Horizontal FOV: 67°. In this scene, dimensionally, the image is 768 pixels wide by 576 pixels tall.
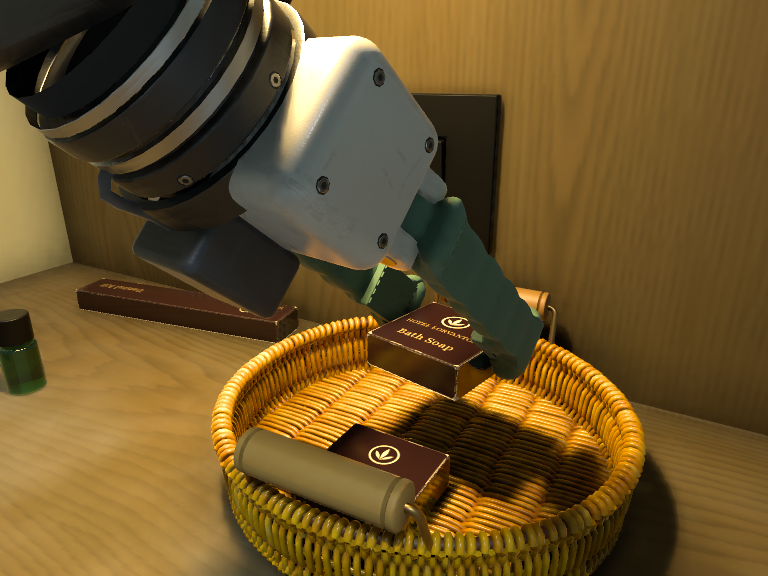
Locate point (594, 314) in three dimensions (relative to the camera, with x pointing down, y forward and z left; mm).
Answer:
(16, 352, -128)

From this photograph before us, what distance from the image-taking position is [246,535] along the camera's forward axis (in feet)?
0.825

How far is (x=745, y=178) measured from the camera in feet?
0.954

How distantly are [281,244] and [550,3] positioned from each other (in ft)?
0.763

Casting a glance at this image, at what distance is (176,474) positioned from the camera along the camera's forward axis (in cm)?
29.7

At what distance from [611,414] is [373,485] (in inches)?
6.26

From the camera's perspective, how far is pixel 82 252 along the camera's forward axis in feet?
1.998

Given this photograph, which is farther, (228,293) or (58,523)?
(58,523)

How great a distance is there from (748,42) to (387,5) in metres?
0.198

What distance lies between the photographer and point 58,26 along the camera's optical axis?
121 millimetres

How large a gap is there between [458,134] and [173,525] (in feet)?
0.854

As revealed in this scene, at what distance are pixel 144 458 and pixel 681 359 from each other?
305 millimetres

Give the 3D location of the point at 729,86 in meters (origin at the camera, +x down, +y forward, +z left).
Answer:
(-0.098, 0.282, -0.169)

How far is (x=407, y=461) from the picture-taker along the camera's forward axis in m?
0.266

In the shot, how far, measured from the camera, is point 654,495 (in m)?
0.280

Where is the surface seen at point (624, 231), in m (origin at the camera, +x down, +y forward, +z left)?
(-0.032, 0.328, -0.136)

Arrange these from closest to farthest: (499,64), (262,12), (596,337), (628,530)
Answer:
(262,12)
(628,530)
(499,64)
(596,337)

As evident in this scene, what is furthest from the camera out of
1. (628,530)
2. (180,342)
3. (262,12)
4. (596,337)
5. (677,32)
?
(180,342)

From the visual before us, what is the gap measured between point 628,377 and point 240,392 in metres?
0.230

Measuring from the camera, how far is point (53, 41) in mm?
125

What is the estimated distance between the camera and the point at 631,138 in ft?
1.021

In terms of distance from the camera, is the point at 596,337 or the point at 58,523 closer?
the point at 58,523

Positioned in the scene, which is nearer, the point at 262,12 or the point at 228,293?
the point at 262,12
